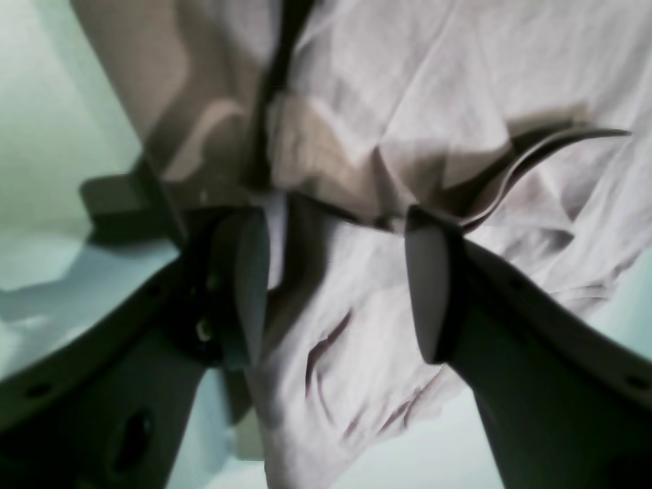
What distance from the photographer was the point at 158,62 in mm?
89

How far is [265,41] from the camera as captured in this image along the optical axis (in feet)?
0.317

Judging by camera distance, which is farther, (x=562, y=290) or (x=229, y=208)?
(x=562, y=290)

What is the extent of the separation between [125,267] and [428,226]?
0.087 m

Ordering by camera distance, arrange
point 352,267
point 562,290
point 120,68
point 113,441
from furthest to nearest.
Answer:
point 562,290 > point 352,267 > point 120,68 > point 113,441

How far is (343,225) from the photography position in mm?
129

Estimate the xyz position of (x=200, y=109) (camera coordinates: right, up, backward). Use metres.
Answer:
(-0.033, 0.035, -0.098)

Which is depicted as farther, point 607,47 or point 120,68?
point 607,47

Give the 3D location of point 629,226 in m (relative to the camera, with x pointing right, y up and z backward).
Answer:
(0.181, 0.011, -0.218)

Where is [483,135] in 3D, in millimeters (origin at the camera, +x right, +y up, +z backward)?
(60, 41, -139)

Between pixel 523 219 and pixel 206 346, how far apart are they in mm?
126

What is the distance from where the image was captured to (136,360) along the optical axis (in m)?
0.066

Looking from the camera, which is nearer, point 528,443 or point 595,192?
point 528,443

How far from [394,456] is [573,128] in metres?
0.231

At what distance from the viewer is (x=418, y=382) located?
205mm

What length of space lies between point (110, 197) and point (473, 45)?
4.70 inches

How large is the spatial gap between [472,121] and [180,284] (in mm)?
113

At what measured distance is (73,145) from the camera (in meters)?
0.090

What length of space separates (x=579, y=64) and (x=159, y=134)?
16.0cm

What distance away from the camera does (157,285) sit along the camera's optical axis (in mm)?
82

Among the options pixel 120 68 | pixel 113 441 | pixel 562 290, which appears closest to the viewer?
pixel 113 441

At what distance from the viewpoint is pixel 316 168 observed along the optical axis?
116mm

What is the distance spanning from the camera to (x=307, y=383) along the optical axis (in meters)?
0.163
